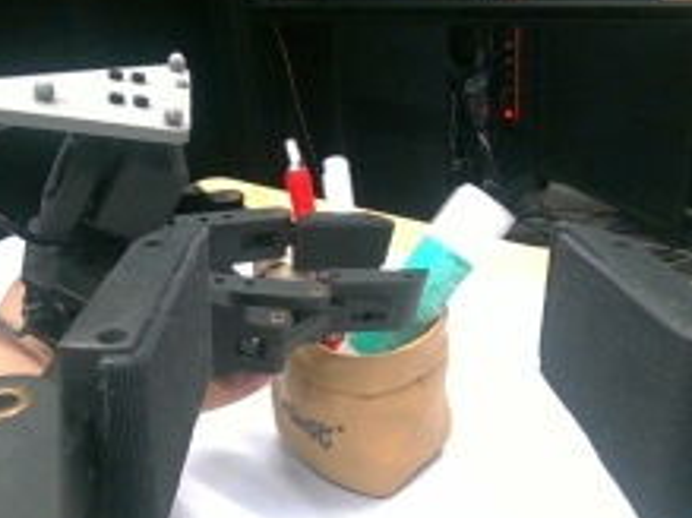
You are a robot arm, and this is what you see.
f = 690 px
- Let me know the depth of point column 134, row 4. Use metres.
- Roughly 1.339 m.
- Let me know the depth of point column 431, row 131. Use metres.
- Roughly 1.669 m.
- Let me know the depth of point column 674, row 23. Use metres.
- Roughly 1.019 m.
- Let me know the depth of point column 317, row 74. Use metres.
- Roughly 1.539 m.
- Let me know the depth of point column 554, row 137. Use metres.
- Roughly 2.107 m.
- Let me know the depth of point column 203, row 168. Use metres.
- Roughly 1.561 m.
